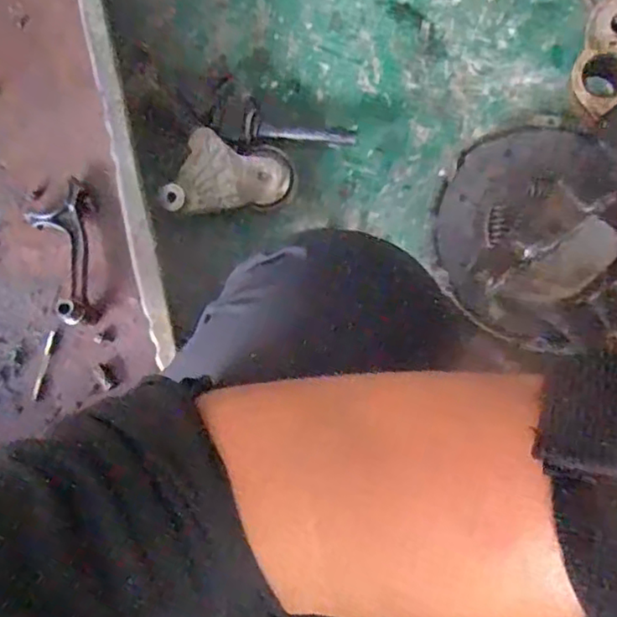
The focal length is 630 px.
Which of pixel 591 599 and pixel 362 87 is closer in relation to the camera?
pixel 591 599

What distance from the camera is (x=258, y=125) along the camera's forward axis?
698 mm

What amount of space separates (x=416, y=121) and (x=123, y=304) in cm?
38.9

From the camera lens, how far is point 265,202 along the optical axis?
0.682 metres

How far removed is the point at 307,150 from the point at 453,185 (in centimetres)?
16.6

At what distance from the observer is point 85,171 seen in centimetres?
71.8

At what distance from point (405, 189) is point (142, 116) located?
0.290 metres

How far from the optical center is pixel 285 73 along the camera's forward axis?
72.5 centimetres

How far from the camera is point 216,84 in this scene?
2.296 ft

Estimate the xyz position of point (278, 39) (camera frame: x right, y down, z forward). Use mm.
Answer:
(-35, -314, 739)

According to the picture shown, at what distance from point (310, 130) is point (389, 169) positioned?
9.9cm

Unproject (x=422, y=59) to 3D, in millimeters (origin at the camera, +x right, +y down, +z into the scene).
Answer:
(132, -290, 735)

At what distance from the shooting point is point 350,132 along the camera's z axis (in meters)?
0.718

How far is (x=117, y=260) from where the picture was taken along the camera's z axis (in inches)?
27.10

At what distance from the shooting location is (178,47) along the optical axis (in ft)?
2.310

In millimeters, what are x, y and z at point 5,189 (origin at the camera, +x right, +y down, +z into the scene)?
(-347, -137, 723)

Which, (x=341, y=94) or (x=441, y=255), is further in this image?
(x=341, y=94)

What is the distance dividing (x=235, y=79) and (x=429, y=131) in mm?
226

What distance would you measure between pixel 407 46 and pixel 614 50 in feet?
1.951

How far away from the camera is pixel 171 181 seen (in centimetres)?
66.5
